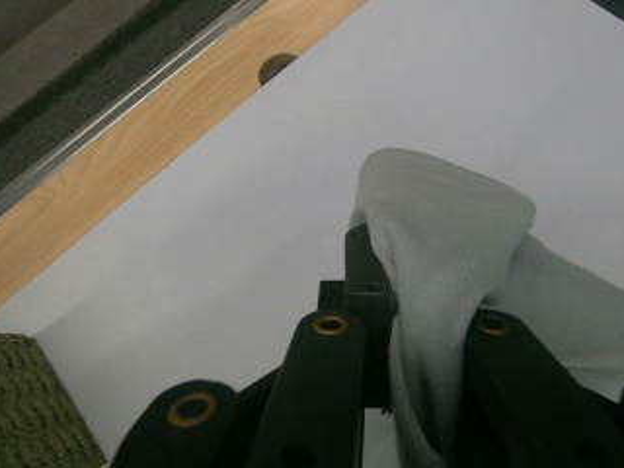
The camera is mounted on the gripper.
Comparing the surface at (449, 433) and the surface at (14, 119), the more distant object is the surface at (14, 119).
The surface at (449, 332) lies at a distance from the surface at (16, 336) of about 39.4cm.
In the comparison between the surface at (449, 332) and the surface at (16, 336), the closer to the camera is the surface at (449, 332).
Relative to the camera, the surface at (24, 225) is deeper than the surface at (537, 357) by 37.0cm.
